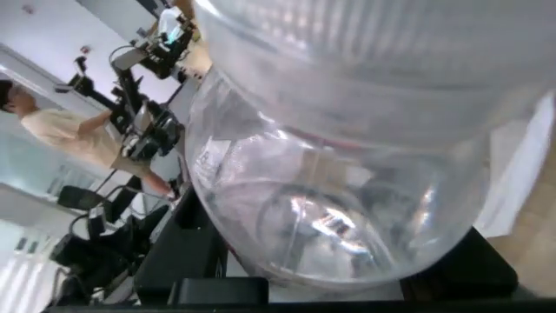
**Question:** Compute the depth of the surface at (191, 54) in camera coordinates.
**Answer:** 1.37 m

